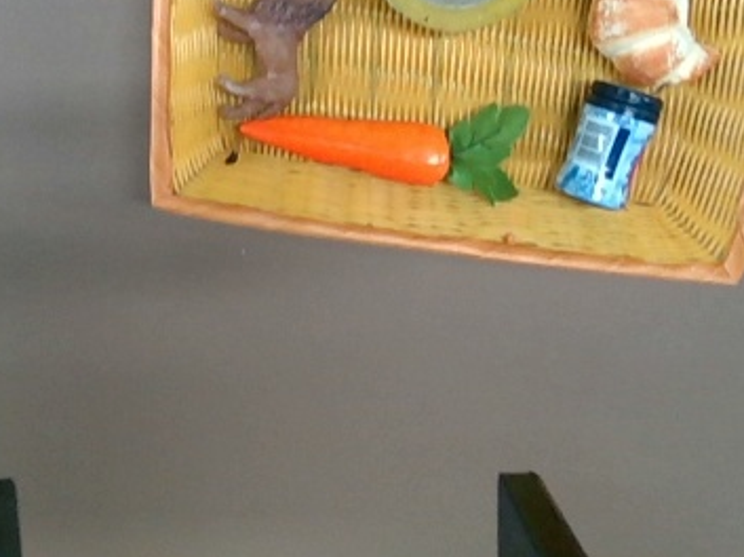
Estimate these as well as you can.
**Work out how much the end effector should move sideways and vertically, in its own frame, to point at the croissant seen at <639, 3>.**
0.217 m right, 0.136 m up.

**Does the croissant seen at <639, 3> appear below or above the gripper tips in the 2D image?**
Above.

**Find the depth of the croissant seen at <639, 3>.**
0.508 m.

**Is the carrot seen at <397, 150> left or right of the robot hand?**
Right.

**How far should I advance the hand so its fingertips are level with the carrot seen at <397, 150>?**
0.394 m.

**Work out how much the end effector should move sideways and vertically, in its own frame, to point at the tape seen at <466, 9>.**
0.109 m right, 0.132 m up.

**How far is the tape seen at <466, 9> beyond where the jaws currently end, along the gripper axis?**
0.365 m.

